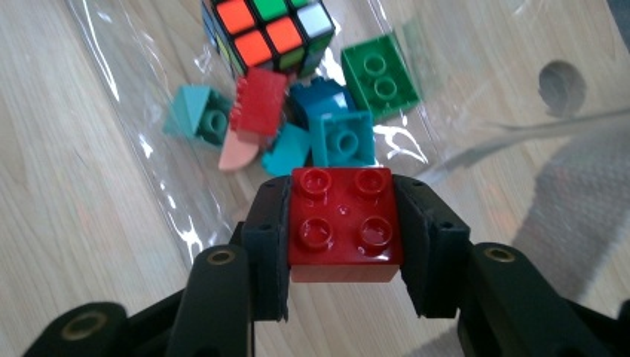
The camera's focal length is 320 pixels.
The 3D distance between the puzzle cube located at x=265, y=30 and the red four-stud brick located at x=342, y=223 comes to 122 mm.
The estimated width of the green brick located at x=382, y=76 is 36 mm.
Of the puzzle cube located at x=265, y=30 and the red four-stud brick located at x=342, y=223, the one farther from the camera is the puzzle cube.
